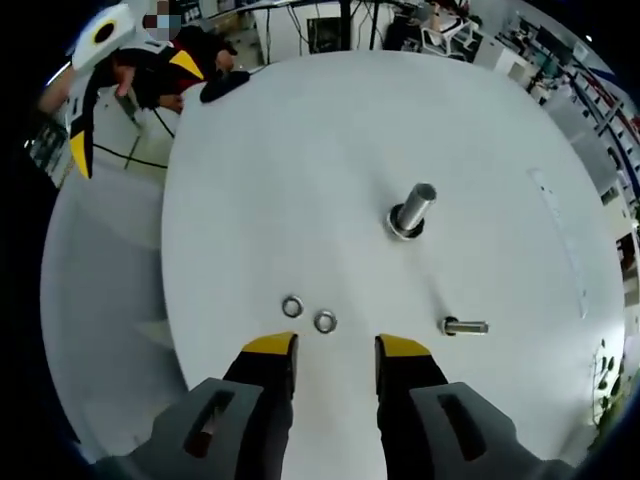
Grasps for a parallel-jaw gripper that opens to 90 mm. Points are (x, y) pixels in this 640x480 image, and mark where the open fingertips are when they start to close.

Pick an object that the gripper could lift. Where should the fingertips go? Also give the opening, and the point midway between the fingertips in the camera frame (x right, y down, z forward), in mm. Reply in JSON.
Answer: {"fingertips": [[463, 346], [467, 308]], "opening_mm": 32, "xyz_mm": [112, 66, 135]}

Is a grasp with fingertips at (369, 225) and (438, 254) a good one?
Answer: No

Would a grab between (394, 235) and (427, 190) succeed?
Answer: Yes

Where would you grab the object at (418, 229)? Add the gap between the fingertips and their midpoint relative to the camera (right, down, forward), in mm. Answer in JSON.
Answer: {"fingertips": [[392, 198], [432, 227]], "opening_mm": 41, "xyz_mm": [70, -26, 162]}

